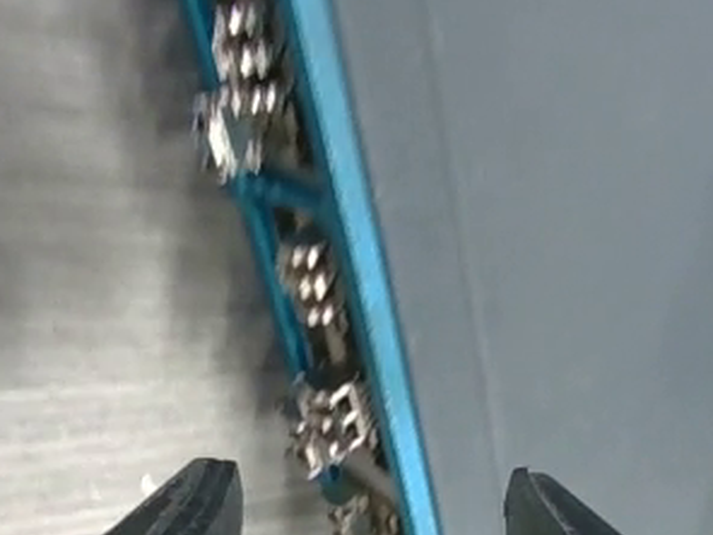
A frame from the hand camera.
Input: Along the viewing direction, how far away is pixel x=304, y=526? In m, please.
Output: around 0.222 meters
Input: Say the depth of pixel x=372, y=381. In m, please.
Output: around 0.165 meters
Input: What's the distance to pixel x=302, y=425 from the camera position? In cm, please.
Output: around 18.6 centimeters
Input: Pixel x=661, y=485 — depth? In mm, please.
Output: around 232 millimeters
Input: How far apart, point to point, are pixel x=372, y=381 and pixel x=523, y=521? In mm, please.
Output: around 45 millimeters
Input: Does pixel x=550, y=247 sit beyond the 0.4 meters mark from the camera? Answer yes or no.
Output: no
